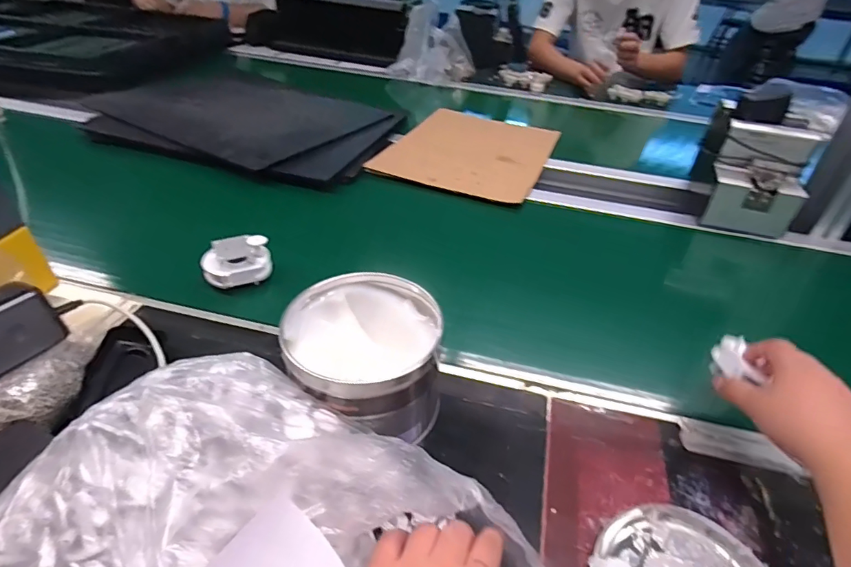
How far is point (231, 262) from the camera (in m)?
0.53
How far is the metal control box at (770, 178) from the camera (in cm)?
72.0
